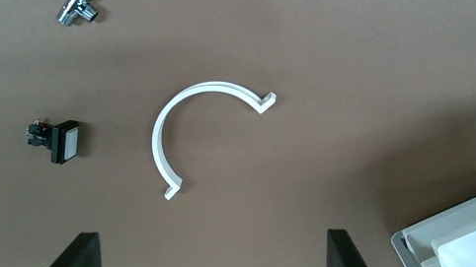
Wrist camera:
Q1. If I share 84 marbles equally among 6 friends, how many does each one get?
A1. Each friend gets 14 marbles.

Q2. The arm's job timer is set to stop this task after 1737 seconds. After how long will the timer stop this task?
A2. 1737 seconds

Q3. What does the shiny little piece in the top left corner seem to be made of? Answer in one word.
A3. Metal

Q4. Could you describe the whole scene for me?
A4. The camera looks down on a plain brownish-grey surface with a white curved piece lying near the middle. A small black device with a pale face sits to the left, and a shiny metallic piece is partly in view at the top left. Part of a white container shows at the lower right, and two dark gripper tips poke in along the bottom edge.

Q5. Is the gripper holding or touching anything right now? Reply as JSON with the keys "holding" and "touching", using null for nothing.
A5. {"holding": null, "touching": null}

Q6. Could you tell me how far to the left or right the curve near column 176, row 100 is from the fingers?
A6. left: 7.0 centimetres

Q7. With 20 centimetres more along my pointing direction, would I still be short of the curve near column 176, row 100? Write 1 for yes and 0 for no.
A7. 1

